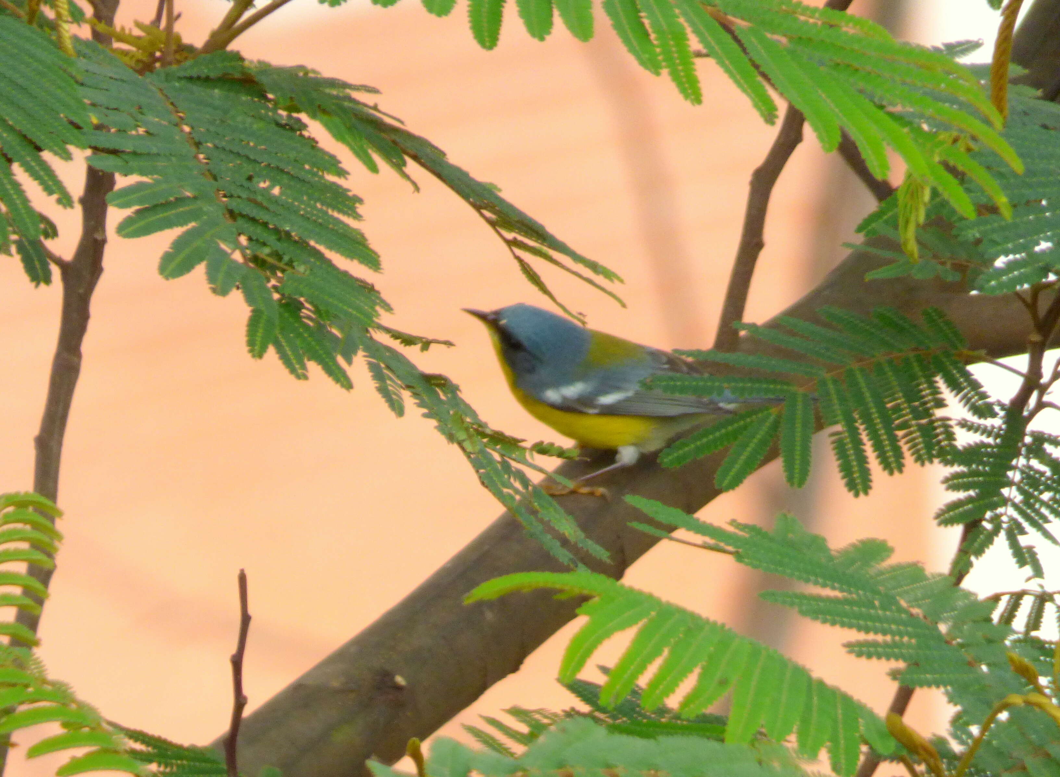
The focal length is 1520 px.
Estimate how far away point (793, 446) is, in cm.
53.0
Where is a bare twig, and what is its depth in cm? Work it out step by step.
Location: (69, 351)
Endpoints: (24, 625), (98, 170)
Size in pixels = sqrt((98 - 24)^2 + (625 - 170)^2) = 461 px
Actual size ≈ 12.9 cm
Depth = focal length * actual size / size in pixels = 1520 * 12.9 / 461 = 42.5 cm
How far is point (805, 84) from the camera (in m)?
0.346
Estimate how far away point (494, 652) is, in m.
0.508
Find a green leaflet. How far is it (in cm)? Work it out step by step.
Location: (793, 84)
Endpoints: (746, 28), (839, 144)
Size in pixels = sqrt((839 - 746)^2 + (144 - 28)^2) = 149 px
Actual size ≈ 3.4 cm
Depth = focal length * actual size / size in pixels = 1520 * 3.4 / 149 = 34.7 cm
